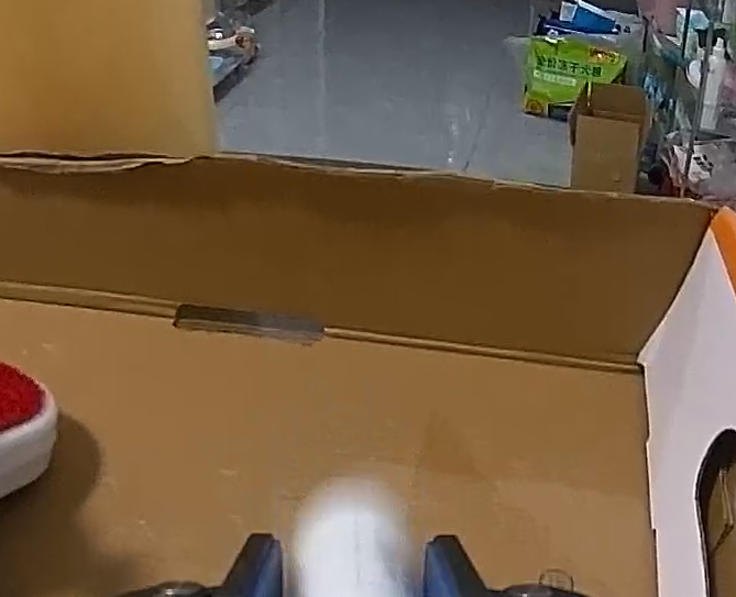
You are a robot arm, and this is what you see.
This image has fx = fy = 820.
Query: Point x=539, y=498 — depth, in cm? Number only.
Result: 23.6
Query: Point x=401, y=45 — depth, in cm? Number only.
Result: 331.7
Query: hey which is further back, point x=139, y=407 or point x=298, y=73
Result: point x=298, y=73
Query: How much farther from the viewer is point x=438, y=180 than point x=146, y=521, in cm? Number only.
Result: 3.5
